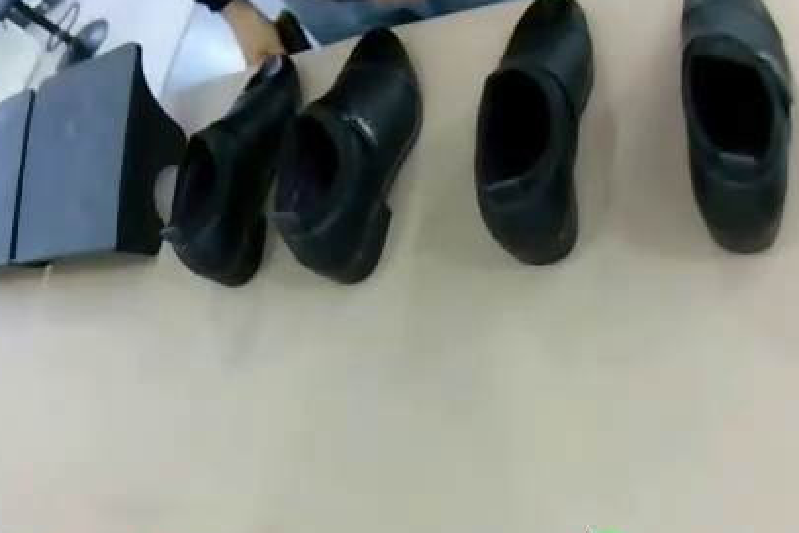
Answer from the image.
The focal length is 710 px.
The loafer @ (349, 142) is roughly 10.4 cm across.
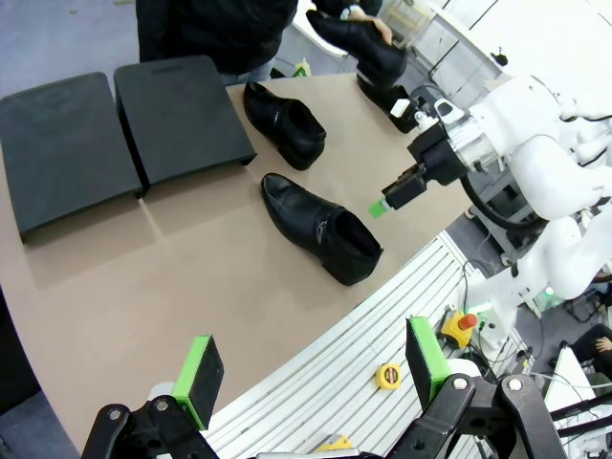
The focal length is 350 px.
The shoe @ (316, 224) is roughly 10.2 cm across.
